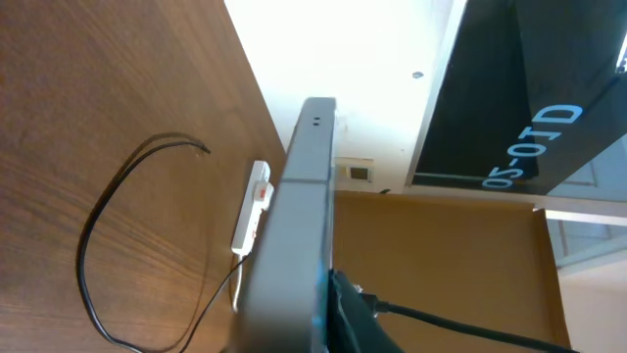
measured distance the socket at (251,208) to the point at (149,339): 12 inches
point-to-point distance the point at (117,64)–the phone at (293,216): 13 inches
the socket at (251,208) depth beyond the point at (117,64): 13 inches
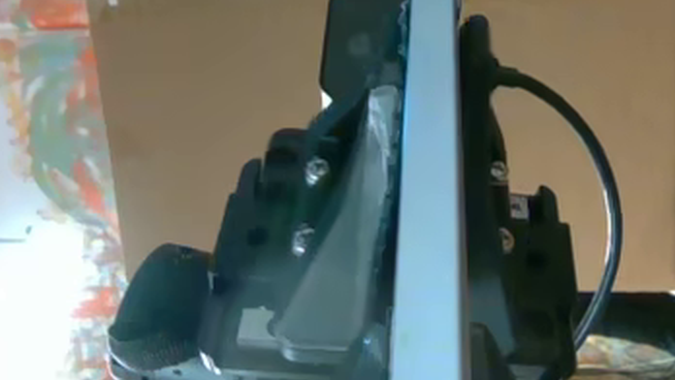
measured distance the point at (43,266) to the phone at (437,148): 123 inches
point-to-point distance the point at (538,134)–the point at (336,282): 26 inches
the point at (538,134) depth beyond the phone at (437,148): 26 inches
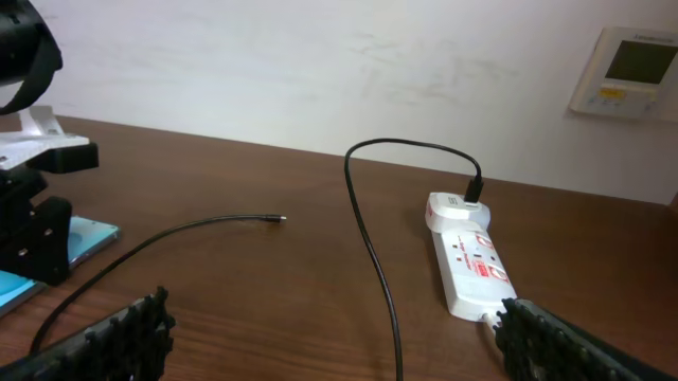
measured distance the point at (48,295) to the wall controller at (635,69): 31 inches
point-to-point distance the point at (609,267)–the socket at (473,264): 8 inches
